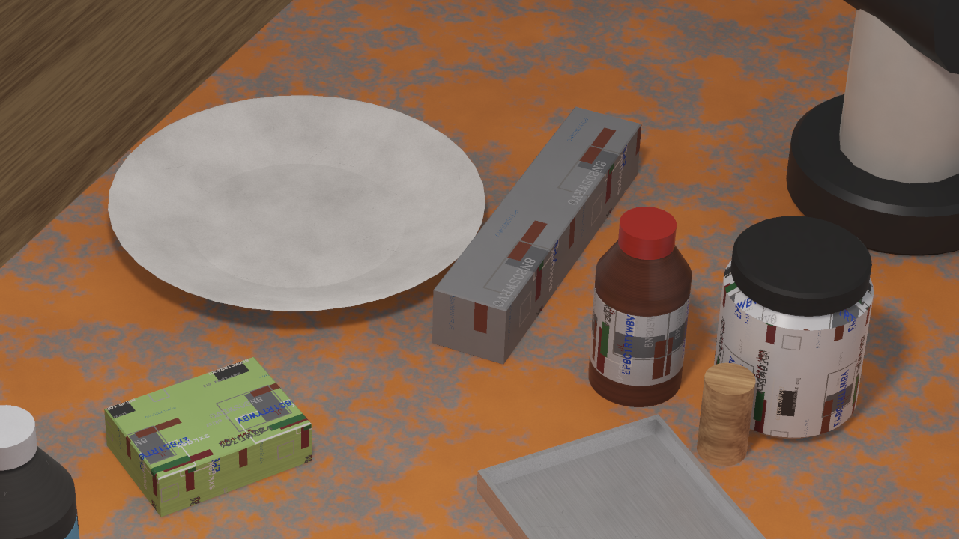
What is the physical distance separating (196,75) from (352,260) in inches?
76.23

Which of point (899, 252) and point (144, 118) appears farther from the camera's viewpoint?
point (144, 118)

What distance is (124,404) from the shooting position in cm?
130.1

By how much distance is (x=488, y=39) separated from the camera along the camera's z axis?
1656 millimetres

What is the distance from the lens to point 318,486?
129.4 centimetres

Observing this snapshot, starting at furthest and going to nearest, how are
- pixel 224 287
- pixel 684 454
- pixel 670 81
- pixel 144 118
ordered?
pixel 144 118 > pixel 670 81 > pixel 224 287 > pixel 684 454

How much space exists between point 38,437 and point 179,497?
0.320 feet

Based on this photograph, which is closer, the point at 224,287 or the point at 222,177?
the point at 224,287

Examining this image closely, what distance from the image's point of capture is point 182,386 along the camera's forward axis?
51.76 inches

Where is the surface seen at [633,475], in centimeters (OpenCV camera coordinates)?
(8.0, 10.8, 130.4)

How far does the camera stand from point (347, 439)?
1326 mm

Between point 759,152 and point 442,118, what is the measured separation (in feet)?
0.656

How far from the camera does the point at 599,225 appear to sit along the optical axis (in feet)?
4.870

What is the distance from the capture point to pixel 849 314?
1293 millimetres

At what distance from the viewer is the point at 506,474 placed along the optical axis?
4.250 ft

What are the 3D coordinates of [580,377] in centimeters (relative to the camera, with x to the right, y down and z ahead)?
(5.5, 6.0, 137.3)

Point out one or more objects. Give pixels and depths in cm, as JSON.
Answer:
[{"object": "plate", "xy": [296, 203], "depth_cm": 149.1}, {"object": "jar", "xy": [797, 322], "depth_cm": 128.6}]

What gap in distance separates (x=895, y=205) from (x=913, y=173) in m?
0.027
